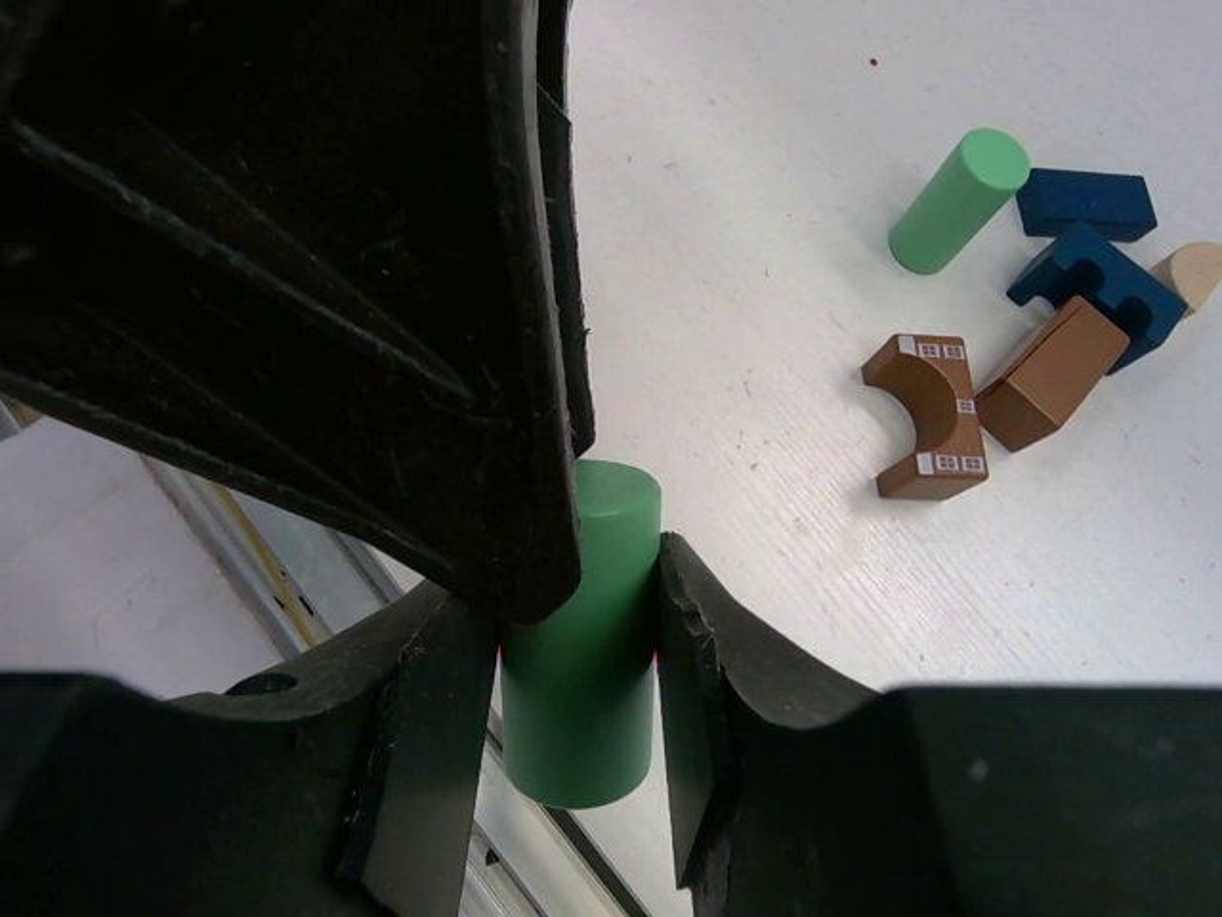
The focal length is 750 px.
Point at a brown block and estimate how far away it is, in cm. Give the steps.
Location: (923, 371)
Edges: (912, 335), (935, 499)
Size in pixels = sqrt((935 - 912)^2 + (499 - 335)^2) = 166 px
Real size ≈ 6.5 cm
Distance from the camera = focal length * real size / size in pixels = 750 * 6.5 / 166 = 29.4 cm
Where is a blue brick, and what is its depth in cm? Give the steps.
Location: (1083, 266)
Edges: (1040, 254), (1157, 347)
Size in pixels = sqrt((1157 - 1040)^2 + (347 - 254)^2) = 149 px
Real size ≈ 6.1 cm
Distance from the camera = focal length * real size / size in pixels = 750 * 6.1 / 149 = 30.7 cm
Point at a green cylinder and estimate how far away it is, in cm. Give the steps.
Location: (986, 170)
Edges: (933, 178), (982, 225)
Size in pixels = sqrt((982 - 933)^2 + (225 - 178)^2) = 68 px
Real size ≈ 2.8 cm
Distance from the camera = focal length * real size / size in pixels = 750 * 2.8 / 68 = 30.9 cm
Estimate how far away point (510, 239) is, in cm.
7.8
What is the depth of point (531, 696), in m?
0.132
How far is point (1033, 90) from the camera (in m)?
0.386
